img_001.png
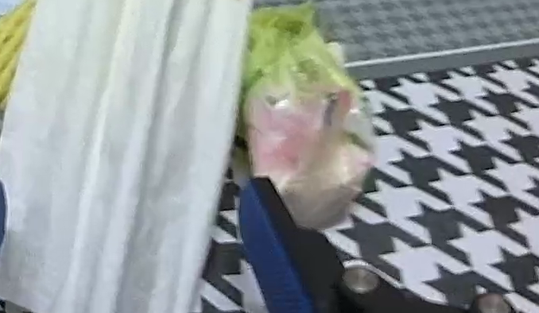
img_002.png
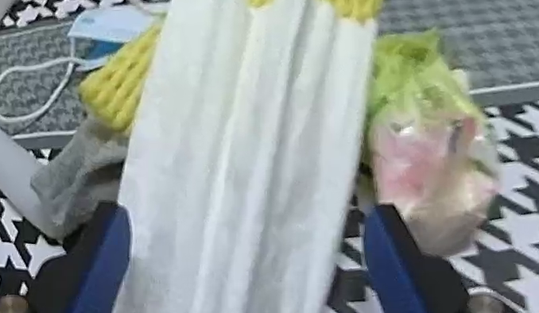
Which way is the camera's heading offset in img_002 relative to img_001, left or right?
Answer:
Left
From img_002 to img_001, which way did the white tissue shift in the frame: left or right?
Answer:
Left
